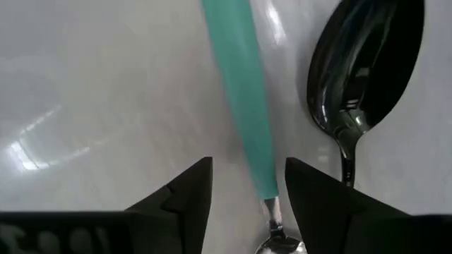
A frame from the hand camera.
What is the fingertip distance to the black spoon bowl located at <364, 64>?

Distance is 6.7 cm.

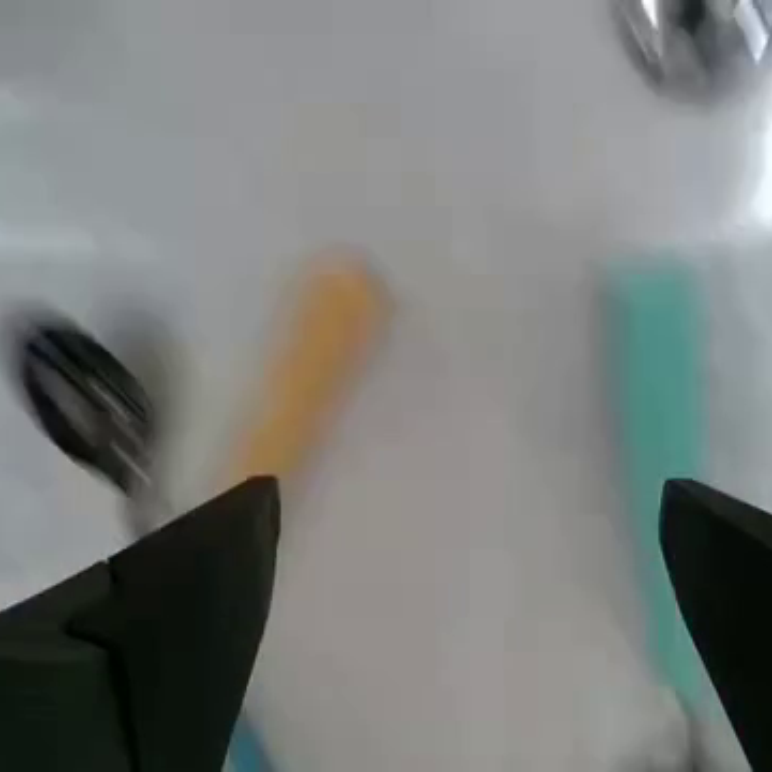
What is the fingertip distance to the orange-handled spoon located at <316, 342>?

Distance is 9.5 cm.

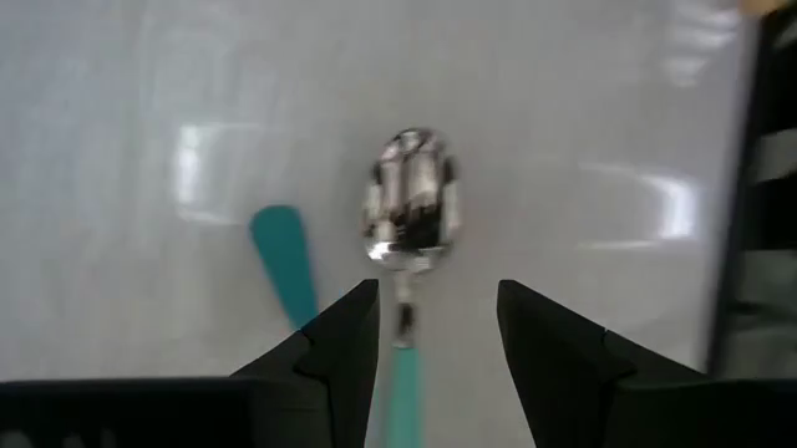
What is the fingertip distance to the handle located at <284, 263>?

Distance is 8.9 cm.

